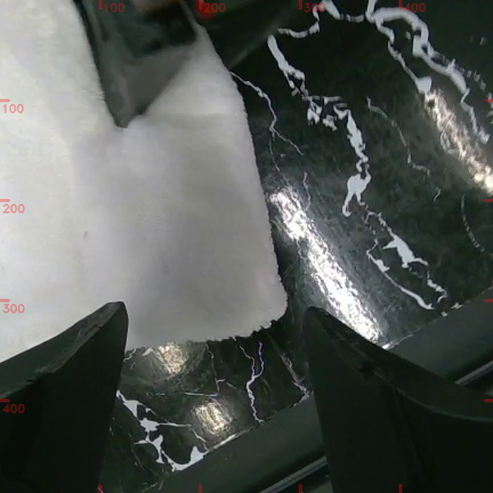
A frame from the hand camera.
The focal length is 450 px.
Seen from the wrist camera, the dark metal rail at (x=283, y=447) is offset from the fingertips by 1.4 inches to the right.
